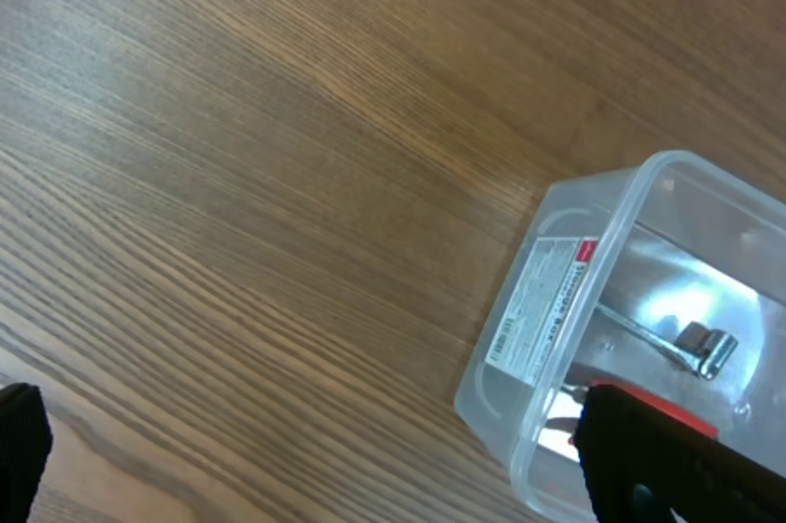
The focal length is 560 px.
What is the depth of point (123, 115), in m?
0.315
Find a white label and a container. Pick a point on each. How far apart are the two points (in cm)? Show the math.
White label: pixel (561, 255), depth ≈ 29.6 cm
Container: pixel (660, 243), depth ≈ 37.1 cm
Offset in the image plane ≈ 9.9 cm
Depth offset = 37.1 - 29.6 = 7.5 cm
Total distance = √(offset in the image plane² + depth offset²) = √(9.9² + 7.5²) = 12.4 cm
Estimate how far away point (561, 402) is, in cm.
36.1
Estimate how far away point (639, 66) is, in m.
0.369
